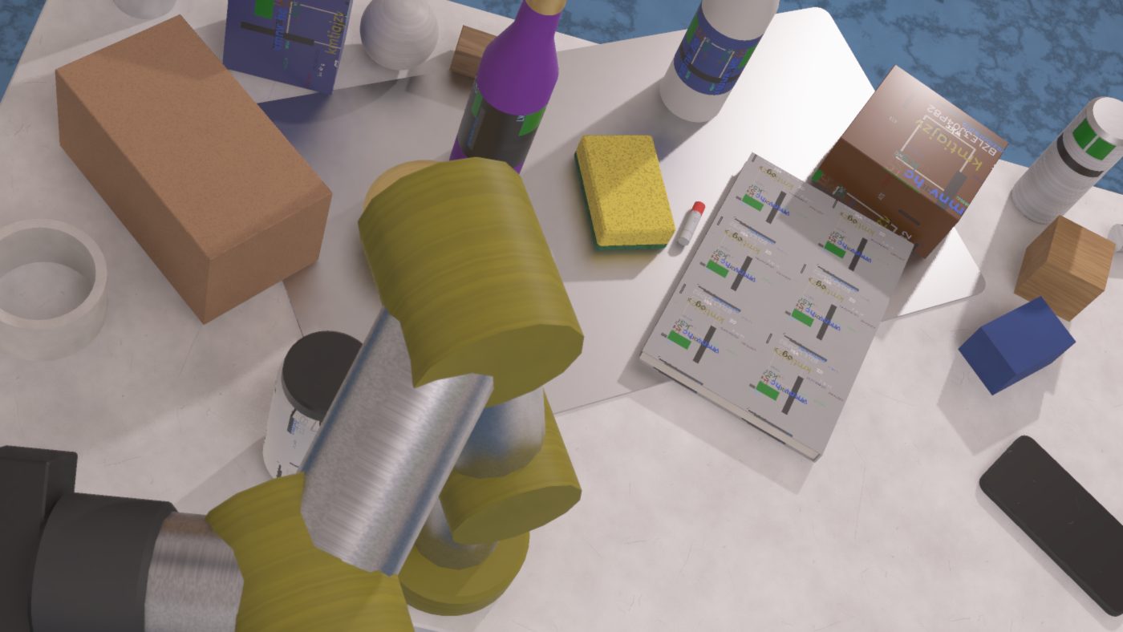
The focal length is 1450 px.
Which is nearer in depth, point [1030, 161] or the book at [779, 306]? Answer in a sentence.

Out of point [1030, 161] and the book at [779, 306], closest to the camera is the book at [779, 306].

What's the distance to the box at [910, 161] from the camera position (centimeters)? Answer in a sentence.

From where the picture was taken, the box at [910, 161] is about 127 centimeters away.

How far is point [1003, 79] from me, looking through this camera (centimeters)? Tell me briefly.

From the lens, point [1003, 79] is about 243 centimeters away.

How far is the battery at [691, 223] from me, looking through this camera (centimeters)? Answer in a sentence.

The z-distance from the camera to the battery at [691, 223] is 124 centimeters.

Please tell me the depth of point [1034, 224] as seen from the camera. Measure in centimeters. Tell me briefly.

The depth of point [1034, 224] is 136 centimeters.

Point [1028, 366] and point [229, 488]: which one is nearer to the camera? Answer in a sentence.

Looking at point [1028, 366] and point [229, 488], the camera sits closer to point [229, 488].

